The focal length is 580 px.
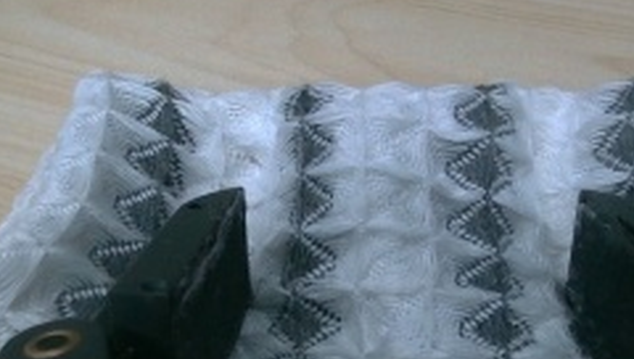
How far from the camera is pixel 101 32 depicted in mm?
166

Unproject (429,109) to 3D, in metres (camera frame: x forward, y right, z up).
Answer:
(0.092, 0.018, 0.011)

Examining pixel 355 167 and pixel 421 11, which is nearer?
pixel 355 167

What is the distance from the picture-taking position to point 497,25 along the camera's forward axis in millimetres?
149

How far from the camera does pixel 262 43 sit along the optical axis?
156 millimetres

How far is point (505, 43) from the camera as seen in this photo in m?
0.145

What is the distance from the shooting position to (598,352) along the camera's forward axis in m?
0.078

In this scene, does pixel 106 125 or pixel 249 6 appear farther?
pixel 249 6

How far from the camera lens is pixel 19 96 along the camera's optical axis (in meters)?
0.157

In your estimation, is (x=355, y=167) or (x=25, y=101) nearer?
(x=355, y=167)

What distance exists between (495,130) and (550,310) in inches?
1.14

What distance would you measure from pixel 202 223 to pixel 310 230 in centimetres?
1.7

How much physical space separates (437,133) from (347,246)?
0.024 metres

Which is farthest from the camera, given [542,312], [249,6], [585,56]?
[249,6]

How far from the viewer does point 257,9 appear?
16.4 cm

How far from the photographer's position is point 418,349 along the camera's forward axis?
0.081 m

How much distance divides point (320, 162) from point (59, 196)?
37 mm

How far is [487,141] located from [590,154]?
1.8 centimetres

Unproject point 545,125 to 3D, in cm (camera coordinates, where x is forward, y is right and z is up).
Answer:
(9.1, 3.7, 0.9)

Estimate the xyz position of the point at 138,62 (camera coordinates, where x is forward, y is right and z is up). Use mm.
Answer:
(158, -47, 31)

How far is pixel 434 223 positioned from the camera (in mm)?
85

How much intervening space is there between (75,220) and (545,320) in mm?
68

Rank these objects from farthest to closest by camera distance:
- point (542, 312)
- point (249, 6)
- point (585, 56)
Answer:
point (249, 6), point (585, 56), point (542, 312)
